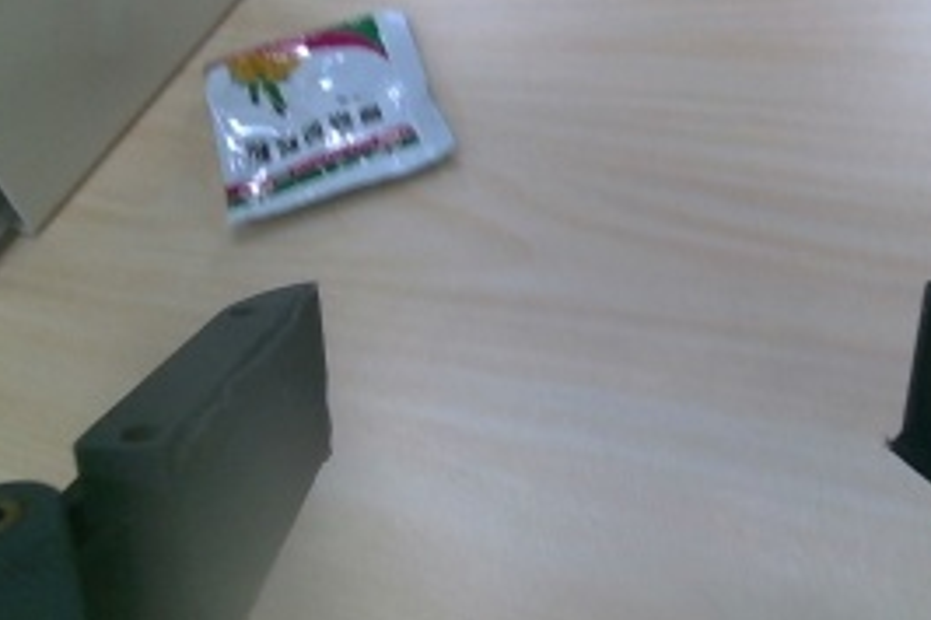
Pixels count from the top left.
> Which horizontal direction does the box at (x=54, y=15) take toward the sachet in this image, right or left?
Right
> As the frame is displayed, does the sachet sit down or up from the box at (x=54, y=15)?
Down
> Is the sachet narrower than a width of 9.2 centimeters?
Yes
